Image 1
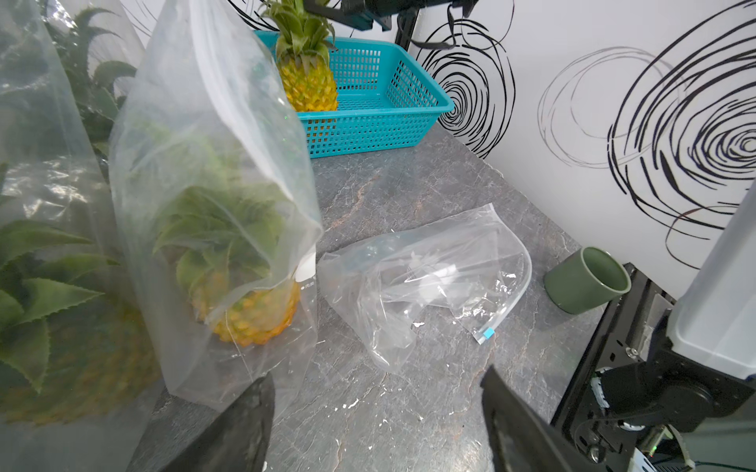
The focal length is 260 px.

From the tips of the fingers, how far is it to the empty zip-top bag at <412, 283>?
309 millimeters
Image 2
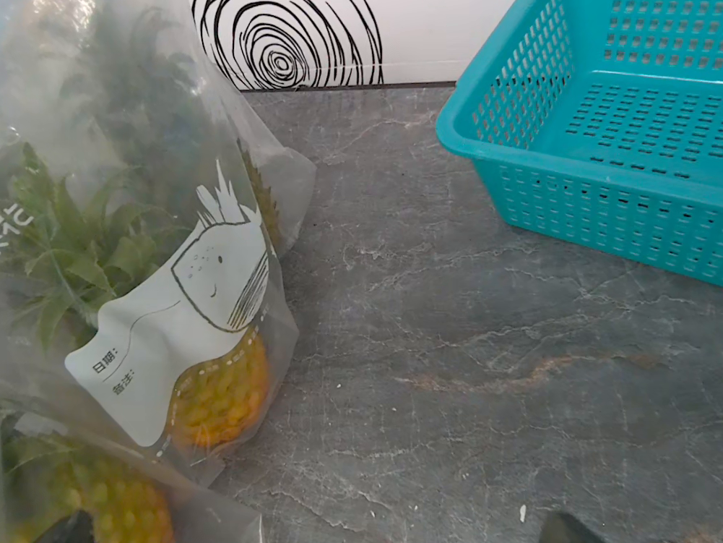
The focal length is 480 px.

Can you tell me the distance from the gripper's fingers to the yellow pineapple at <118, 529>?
227 millimeters
